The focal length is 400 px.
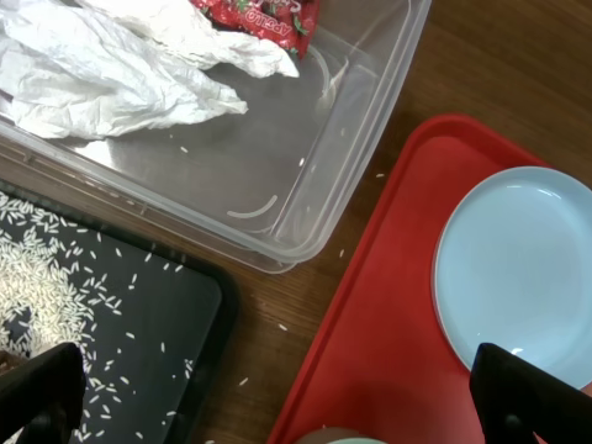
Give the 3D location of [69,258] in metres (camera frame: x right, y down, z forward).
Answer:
(-0.153, 0.025, 0.263)

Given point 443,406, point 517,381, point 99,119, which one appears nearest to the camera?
point 517,381

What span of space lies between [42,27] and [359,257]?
0.260m

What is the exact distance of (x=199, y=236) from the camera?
28.5 centimetres

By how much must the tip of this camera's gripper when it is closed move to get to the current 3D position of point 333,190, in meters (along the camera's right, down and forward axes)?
(0.024, -0.051, 0.118)

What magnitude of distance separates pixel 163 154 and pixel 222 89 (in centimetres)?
6.2

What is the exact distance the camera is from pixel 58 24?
23.2cm

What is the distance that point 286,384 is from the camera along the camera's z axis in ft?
0.964

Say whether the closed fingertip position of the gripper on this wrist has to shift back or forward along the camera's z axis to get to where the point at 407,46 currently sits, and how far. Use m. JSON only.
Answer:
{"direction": "forward", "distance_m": 0.120}

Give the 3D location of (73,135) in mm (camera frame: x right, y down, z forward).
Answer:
(-150, -59, 263)

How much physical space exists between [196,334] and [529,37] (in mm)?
386

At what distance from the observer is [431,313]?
0.324 m

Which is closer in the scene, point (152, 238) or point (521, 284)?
point (152, 238)

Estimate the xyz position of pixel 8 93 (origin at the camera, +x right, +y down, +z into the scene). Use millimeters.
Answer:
(-189, -85, 254)

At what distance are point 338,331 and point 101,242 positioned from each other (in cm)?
18.3

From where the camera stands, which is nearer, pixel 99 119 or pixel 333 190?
pixel 333 190

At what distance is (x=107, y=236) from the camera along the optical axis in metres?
0.270

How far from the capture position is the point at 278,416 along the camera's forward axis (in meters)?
0.291

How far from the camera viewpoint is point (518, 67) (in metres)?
0.364

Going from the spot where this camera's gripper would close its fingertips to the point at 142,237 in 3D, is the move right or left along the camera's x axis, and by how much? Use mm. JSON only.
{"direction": "left", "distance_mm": 103}

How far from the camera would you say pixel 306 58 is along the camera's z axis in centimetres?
30.7

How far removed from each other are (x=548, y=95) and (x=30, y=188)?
0.431 metres

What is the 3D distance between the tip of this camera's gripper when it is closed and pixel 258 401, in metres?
0.217

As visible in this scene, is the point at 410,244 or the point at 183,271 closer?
the point at 183,271

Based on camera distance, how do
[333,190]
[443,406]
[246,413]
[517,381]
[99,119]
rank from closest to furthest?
[517,381] → [333,190] → [99,119] → [246,413] → [443,406]

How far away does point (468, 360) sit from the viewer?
31.6 cm

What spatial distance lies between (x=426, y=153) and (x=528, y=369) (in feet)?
0.903
